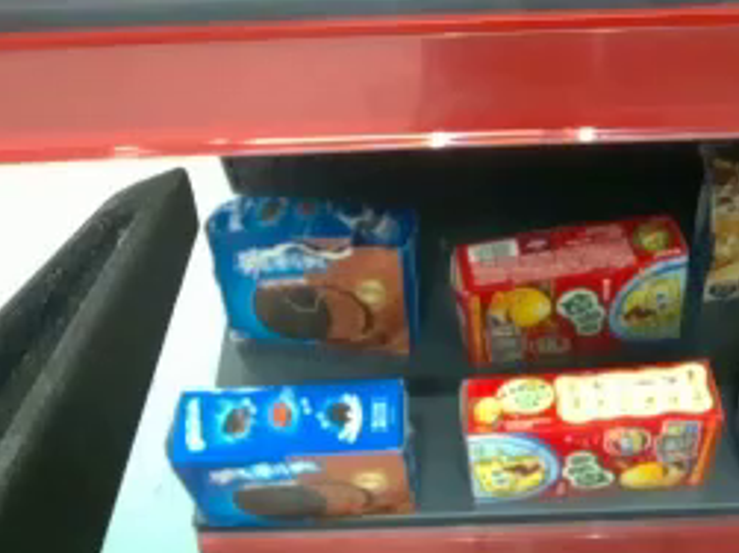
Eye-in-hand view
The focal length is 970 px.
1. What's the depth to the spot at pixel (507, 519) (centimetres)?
56.6 centimetres
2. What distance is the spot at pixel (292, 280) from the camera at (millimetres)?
609 millimetres
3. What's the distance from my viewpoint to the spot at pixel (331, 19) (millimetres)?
284 millimetres
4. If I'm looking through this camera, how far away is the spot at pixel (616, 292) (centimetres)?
58.5 centimetres
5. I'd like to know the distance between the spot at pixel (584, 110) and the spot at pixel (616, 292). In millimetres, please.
318 millimetres
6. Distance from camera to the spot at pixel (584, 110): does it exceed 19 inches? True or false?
False
